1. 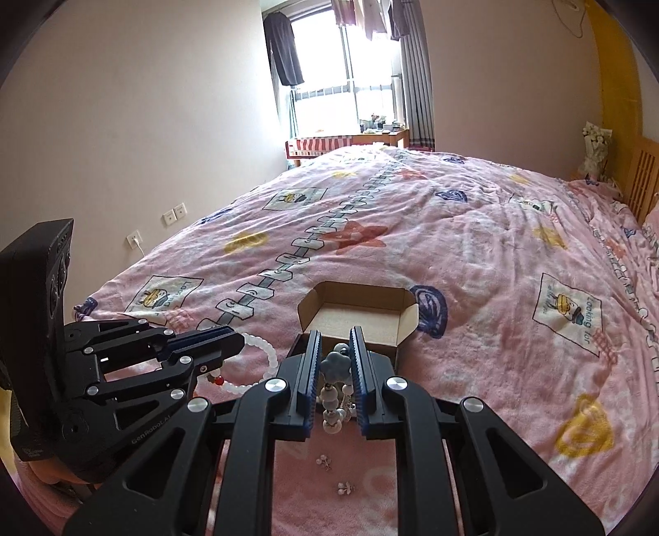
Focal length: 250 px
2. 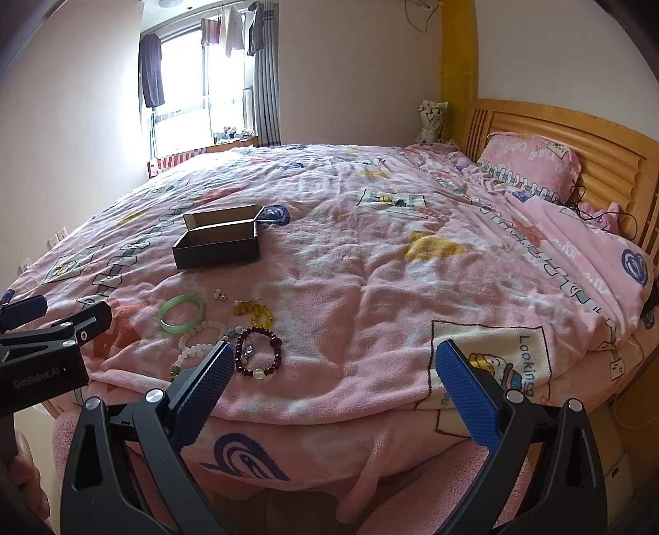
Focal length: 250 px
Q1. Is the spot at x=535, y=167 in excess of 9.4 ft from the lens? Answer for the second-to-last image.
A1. no

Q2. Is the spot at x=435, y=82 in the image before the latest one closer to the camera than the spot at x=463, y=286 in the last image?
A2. no

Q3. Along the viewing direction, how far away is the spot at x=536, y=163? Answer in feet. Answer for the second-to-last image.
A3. 4.3 ft

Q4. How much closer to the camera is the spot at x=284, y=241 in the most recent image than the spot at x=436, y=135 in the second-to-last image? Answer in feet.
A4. 4.0 ft

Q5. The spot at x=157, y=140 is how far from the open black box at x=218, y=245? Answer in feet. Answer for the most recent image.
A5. 11.2 ft

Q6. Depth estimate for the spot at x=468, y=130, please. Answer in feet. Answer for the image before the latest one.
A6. 5.0 ft

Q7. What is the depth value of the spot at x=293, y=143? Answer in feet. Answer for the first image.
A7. 7.6 ft

